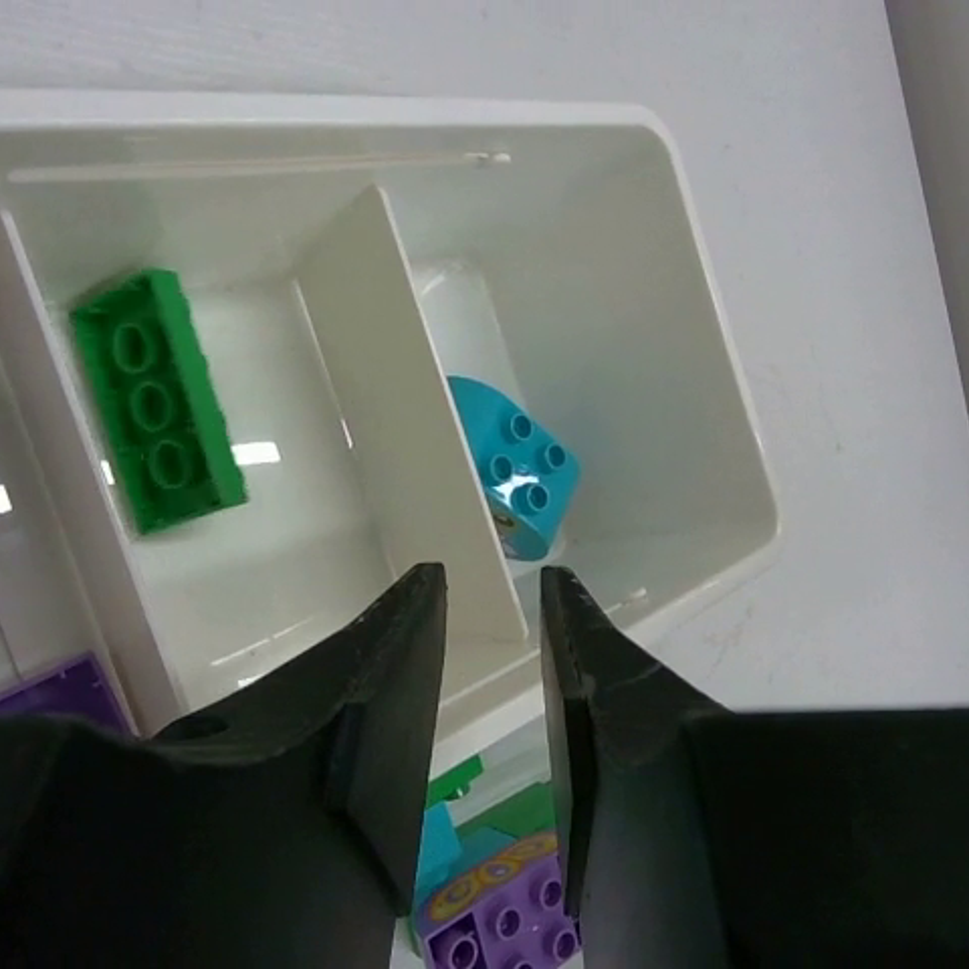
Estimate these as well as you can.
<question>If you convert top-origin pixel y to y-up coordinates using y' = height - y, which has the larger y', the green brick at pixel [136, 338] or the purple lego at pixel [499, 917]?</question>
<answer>The green brick.</answer>
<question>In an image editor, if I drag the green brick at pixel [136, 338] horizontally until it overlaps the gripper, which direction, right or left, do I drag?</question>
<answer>Right.</answer>
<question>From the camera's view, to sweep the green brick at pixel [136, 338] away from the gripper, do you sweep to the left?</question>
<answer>Yes.</answer>
